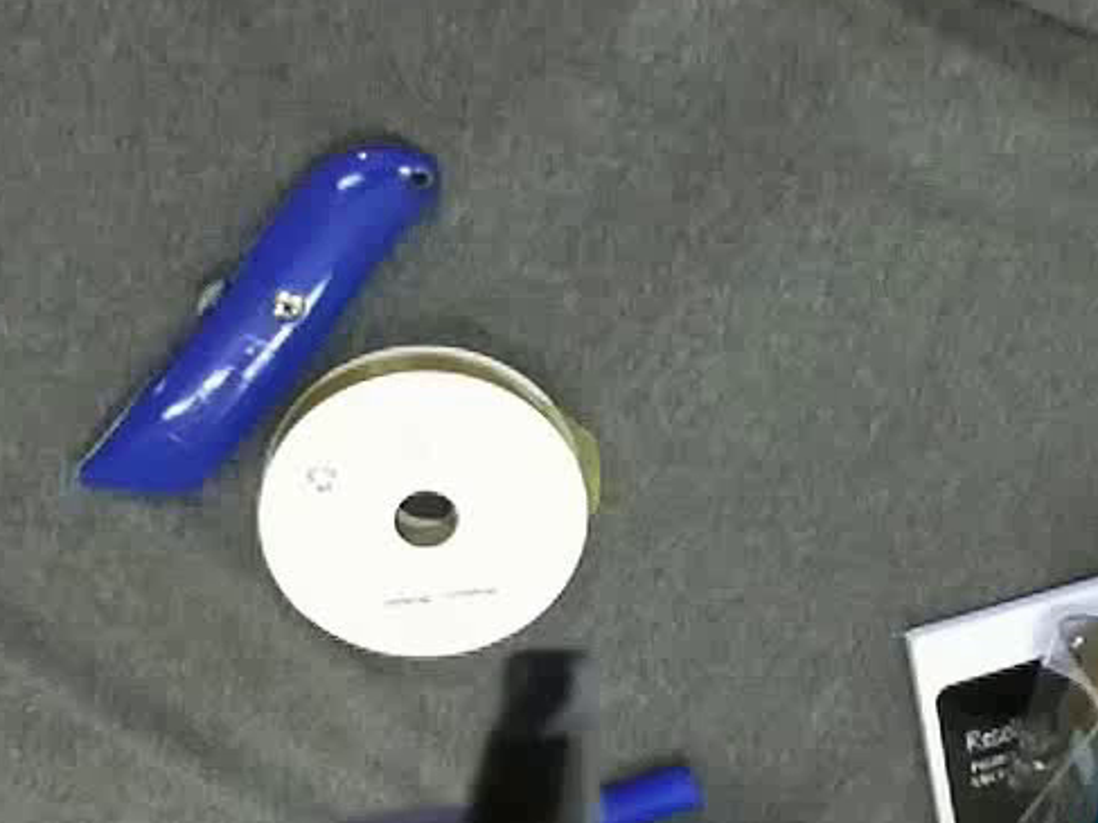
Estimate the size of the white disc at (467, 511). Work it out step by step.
Physical span ~ 10.2 cm
Endpoints: (258, 511), (589, 511)
Apparent span = 589 - 258 = 331 px
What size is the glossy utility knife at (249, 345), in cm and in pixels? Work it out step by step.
Physical span ~ 13.5 cm
Endpoints: (137, 493), (403, 145)
Apparent span = sqrt((403 - 137)**2 + (493 - 145)**2) = 438 px
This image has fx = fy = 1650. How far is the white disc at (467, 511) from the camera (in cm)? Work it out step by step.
Distance from the camera = focal length * physical span / apparent span = 1650 * 10.2 / 331 = 50.8 cm
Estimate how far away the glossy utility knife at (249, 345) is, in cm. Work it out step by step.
Distance from the camera = focal length * physical span / apparent span = 1650 * 13.5 / 438 = 50.9 cm
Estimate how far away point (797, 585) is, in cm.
58.5
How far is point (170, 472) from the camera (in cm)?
50.3
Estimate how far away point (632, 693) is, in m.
0.593
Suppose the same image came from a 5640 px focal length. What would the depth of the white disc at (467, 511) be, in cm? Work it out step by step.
Distance from the camera = focal length * physical span / apparent span = 5640 * 10.2 / 331 = 173.8 cm
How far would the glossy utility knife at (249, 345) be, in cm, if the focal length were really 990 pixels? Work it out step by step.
Distance from the camera = focal length * physical span / apparent span = 990 * 13.5 / 438 = 30.5 cm
